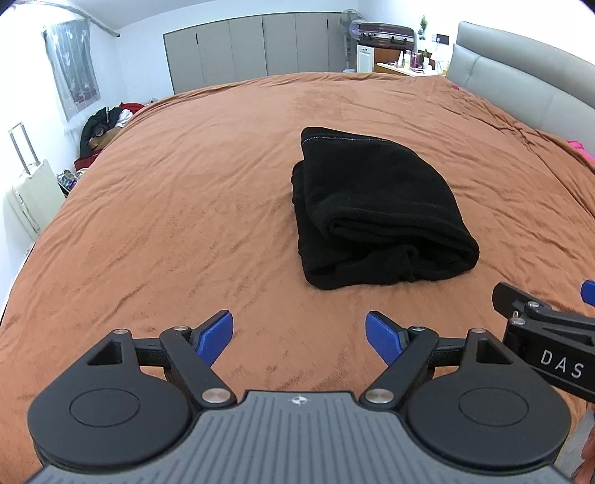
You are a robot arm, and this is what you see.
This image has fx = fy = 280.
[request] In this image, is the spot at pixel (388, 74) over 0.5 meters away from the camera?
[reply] Yes.
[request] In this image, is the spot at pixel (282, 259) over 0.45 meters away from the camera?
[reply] No.
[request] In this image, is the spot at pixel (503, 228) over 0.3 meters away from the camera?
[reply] Yes.
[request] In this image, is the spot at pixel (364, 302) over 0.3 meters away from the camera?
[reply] No.
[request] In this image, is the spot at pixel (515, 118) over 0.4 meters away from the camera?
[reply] Yes.
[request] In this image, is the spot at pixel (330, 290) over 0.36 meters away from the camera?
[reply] No.
